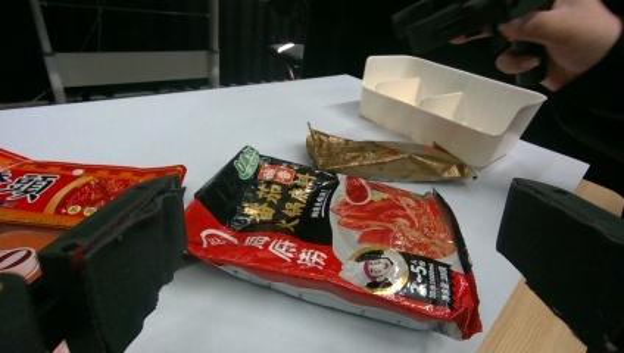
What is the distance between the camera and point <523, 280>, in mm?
It's roughly 270 millimeters from the lens.
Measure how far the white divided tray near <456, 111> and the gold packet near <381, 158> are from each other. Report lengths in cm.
Somewhere around 26.0 centimeters.
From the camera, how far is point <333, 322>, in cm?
19.8 centimeters.
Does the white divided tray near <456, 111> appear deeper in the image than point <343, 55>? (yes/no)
no
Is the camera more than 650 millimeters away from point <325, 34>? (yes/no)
yes
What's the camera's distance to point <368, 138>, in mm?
Roughly 456 millimeters from the viewpoint.
